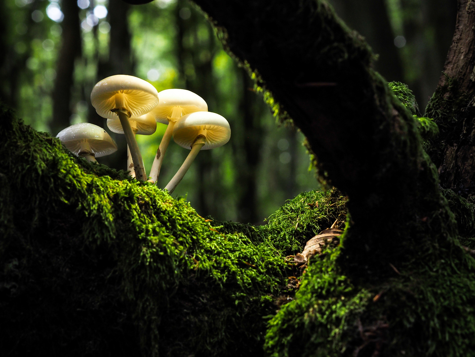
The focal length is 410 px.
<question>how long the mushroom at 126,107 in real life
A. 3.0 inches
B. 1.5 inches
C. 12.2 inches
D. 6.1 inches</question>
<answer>A</answer>
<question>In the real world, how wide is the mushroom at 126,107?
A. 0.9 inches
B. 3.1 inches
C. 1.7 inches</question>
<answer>C</answer>
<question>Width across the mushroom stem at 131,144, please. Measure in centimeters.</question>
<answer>0.6 centimeters</answer>
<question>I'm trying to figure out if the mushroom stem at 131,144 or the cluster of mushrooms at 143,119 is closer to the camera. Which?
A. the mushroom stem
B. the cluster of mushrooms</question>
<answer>A</answer>
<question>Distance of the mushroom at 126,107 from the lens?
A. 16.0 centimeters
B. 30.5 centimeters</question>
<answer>B</answer>
